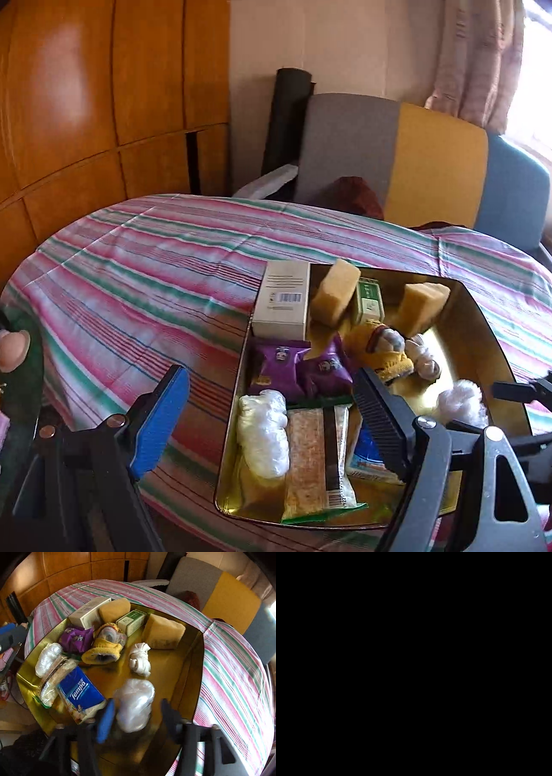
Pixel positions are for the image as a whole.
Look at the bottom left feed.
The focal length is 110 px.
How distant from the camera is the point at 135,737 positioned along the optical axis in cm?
13.1

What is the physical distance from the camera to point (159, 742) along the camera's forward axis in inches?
5.03

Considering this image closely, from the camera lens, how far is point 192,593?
0.576 metres

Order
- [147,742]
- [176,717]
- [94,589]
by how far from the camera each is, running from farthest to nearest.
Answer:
[94,589] → [147,742] → [176,717]

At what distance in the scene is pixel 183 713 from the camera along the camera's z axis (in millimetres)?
128

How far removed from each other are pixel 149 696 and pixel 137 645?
85 mm

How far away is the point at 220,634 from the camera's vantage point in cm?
27.9

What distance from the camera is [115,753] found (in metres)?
0.117

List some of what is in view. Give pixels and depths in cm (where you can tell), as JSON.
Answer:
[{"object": "clear plastic wad", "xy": [136, 704]}, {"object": "gold tray", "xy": [186, 662], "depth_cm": 19.9}, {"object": "white knotted cloth", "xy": [139, 659], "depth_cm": 15.0}, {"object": "blue Tempo tissue pack", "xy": [81, 691], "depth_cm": 12.0}]

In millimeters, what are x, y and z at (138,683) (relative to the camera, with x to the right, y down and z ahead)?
(1, 12, 121)

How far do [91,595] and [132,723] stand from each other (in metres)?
0.490

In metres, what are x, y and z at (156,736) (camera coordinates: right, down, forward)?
(0.028, 0.094, 0.133)

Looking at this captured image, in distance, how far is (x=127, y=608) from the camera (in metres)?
0.188

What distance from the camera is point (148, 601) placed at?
318 millimetres

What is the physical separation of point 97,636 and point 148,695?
0.118 m

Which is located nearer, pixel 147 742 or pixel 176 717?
pixel 176 717

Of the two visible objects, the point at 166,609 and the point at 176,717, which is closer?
the point at 176,717

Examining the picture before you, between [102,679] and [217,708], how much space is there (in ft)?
0.757
